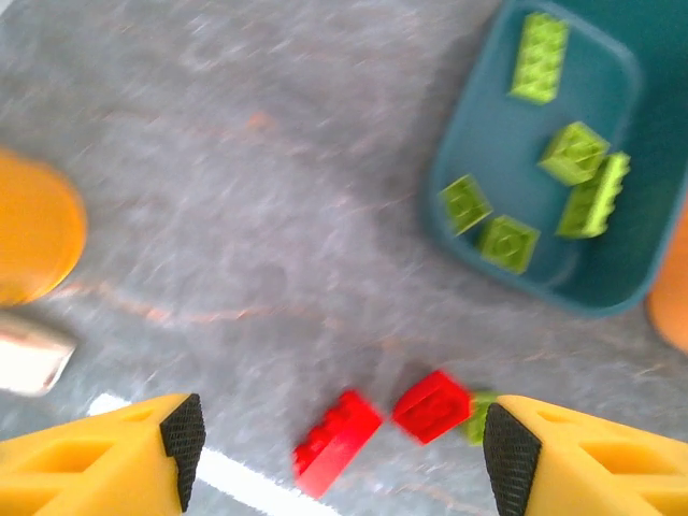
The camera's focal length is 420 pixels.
Determine if the dark teal tub @ (625, 80) sits right or left of the hollow square yellow-green brick @ (507, 241) in the picture. right
Which is closer to the gripper's fingertips, the studded yellow-green plastic brick @ (545, 32) or the glossy red brick @ (435, 405)? the glossy red brick
If the goal is to close the gap to the dark teal tub @ (625, 80), should the gripper travel up or down in the image? up
